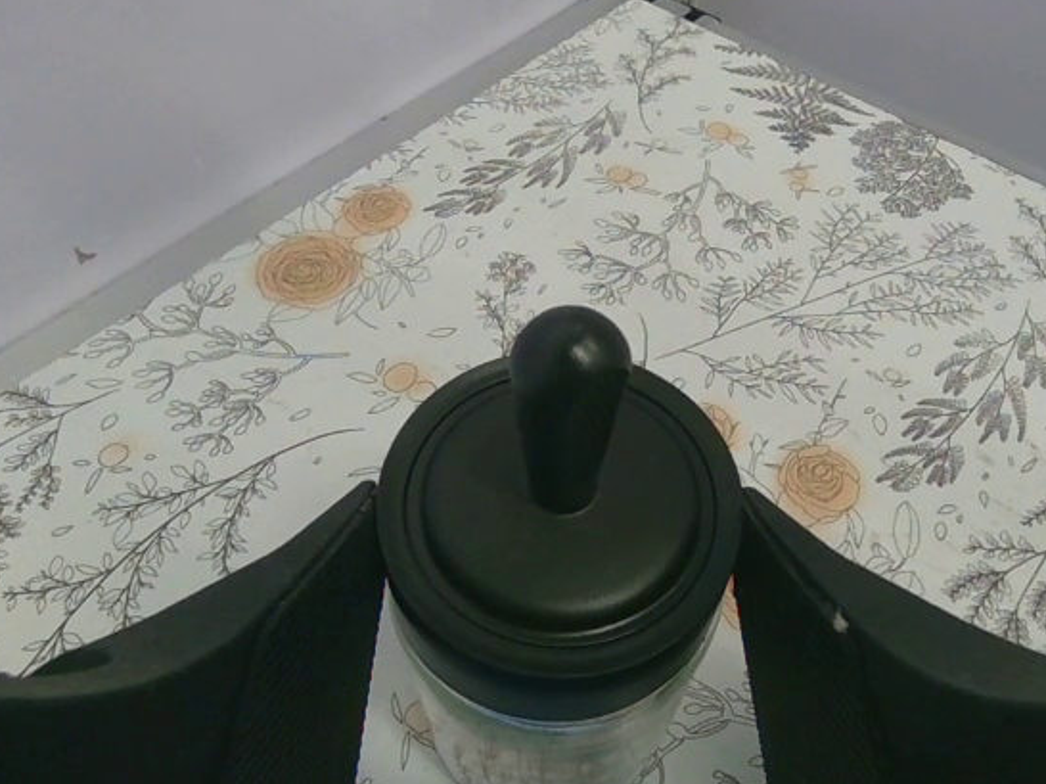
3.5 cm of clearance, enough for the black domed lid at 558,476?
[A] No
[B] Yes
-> A
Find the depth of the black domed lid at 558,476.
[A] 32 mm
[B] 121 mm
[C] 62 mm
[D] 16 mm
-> B
